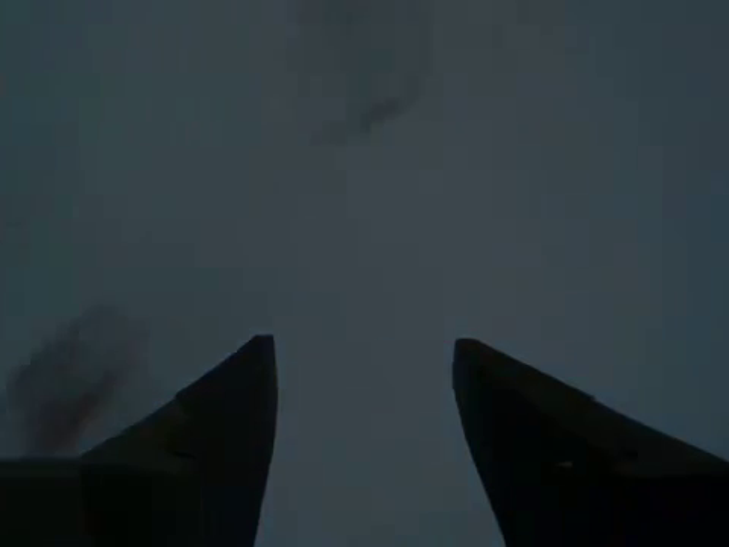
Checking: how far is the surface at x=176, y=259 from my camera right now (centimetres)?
18.9 cm, roughly.
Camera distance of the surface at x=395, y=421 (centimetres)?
Approximately 21.1 cm.
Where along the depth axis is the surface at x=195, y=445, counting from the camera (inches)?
About 2.4 in.
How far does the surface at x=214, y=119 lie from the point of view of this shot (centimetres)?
Depth: 19.1 cm.
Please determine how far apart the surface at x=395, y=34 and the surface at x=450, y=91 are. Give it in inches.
Somewhere around 1.3 in.
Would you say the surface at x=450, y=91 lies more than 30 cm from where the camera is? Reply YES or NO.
NO
